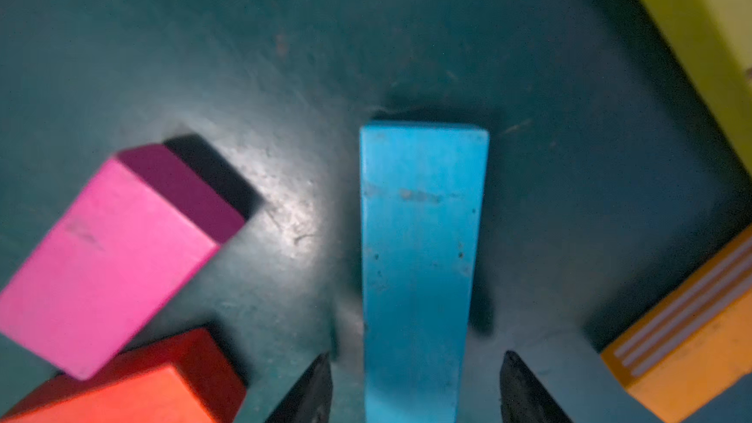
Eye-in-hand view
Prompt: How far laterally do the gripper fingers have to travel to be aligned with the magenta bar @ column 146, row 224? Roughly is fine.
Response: left: 6 centimeters

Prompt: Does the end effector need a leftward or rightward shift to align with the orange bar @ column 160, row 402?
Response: left

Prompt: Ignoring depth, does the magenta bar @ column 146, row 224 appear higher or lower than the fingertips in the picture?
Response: higher

